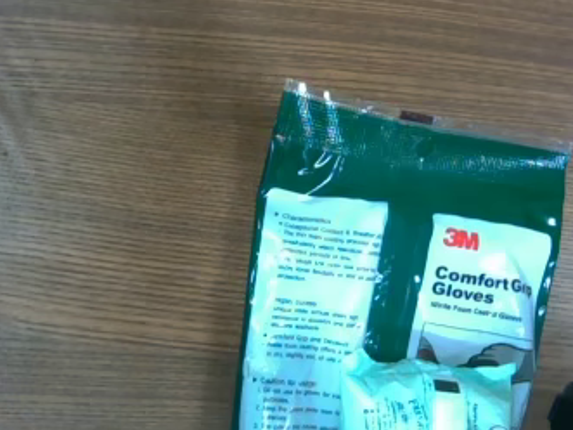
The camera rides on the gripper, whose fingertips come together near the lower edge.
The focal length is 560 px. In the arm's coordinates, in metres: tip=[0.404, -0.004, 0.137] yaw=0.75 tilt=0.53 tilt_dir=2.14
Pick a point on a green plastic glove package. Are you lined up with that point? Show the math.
Green plastic glove package: at (412, 207)
Spot straight below the gripper: (220, 320)
Gap right in the picture ≈ 0.079 m
Gap up in the picture ≈ 0.048 m
Picture right, in the arm's axes = (cos(yaw), sin(yaw)) = (cos(0.75), sin(0.75)) = (0.732, 0.682)
Picture up, in the arm's axes = (-sin(yaw), cos(yaw)) = (-0.682, 0.732)
Move = gap right × picture right + gap up × picture up = 0.079 × (0.732, 0.682) + 0.048 × (-0.682, 0.732) = (0.025, 0.089) m
Goal = tip + move = (0.404, -0.004) + (0.025, 0.089) = (0.429, 0.085) m
Length of the move = √(0.025² + 0.089²) = 0.092 m
Lined up (within 0.02 m)? 0.092 ≥ 0.02, so no
